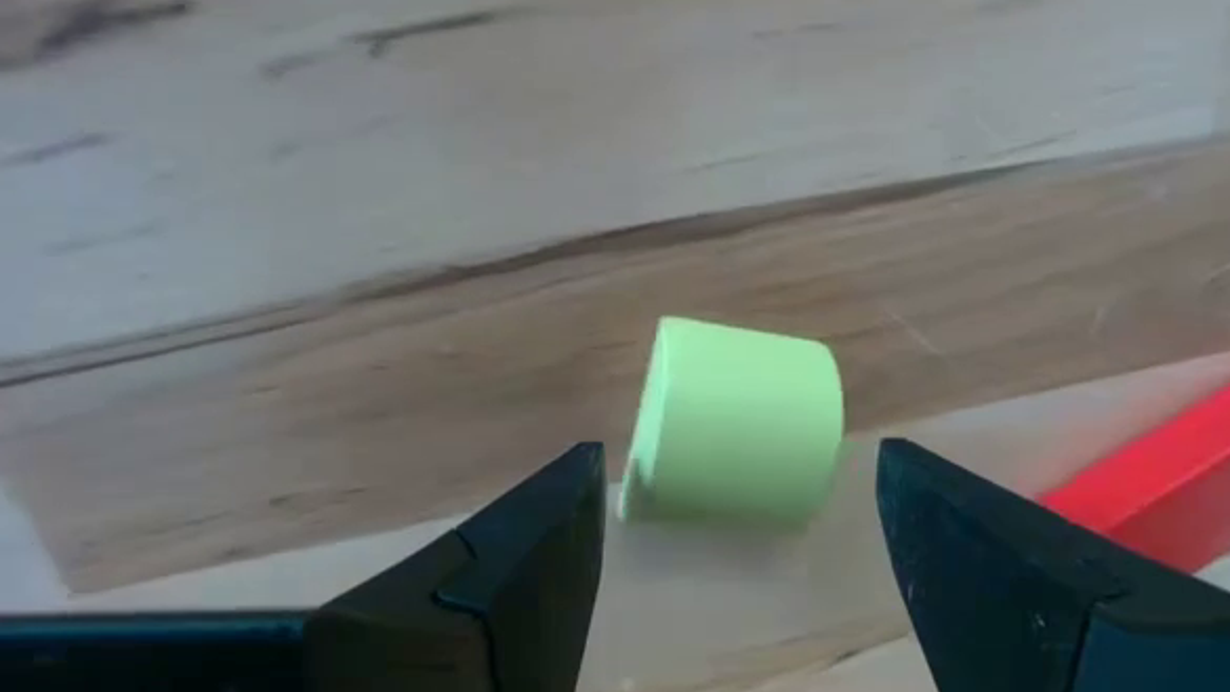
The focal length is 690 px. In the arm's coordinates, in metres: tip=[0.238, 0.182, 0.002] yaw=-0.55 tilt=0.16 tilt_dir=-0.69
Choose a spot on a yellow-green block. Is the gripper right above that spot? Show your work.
Yellow-green block: at (734, 425)
Where the gripper would land: (749, 467)
Gap right in the image: about -0.002 m
Gap up in the image: about 0.008 m
Image right, in the arm's axes = (cos(yaw), sin(yaw)) = (cos(-0.55), sin(-0.55)) = (0.853, -0.523)
Image up, in the arm's axes = (-sin(yaw), cos(yaw)) = (0.523, 0.853)
Move = gap right * image right + gap up * image up = -0.002 * (0.853, -0.523) + 0.008 * (0.523, 0.853) = (0.002, 0.008) m
Goal = tip + move = (0.238, 0.182) + (0.002, 0.008) = (0.240, 0.190) m
Distance to move = sqrt(0.002^2 + 0.008^2) = 0.008 m
Lined up (within 0.02 m)? 0.008 < 0.02, so yes
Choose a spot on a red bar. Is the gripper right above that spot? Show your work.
Red bar: at (1178, 465)
Where the gripper would land: (749, 467)
Gap right in the image: about 0.092 m
Gap up in the image: about -0.014 m
Image right, in the arm's axes = (cos(yaw), sin(yaw)) = (cos(-0.55), sin(-0.55)) = (0.853, -0.523)
Image up, in the arm's axes = (-sin(yaw), cos(yaw)) = (0.523, 0.853)
Move = gap right * image right + gap up * image up = 0.092 * (0.853, -0.523) + (-0.014) * (0.523, 0.853) = (0.071, -0.060) m
Goal = tip + move = (0.238, 0.182) + (0.071, -0.060) = (0.309, 0.122) m
Distance to move = sqrt(0.071^2 + (-0.060)^2) = 0.093 m
Lined up (within 0.02 m)? 0.093 >= 0.02, so no
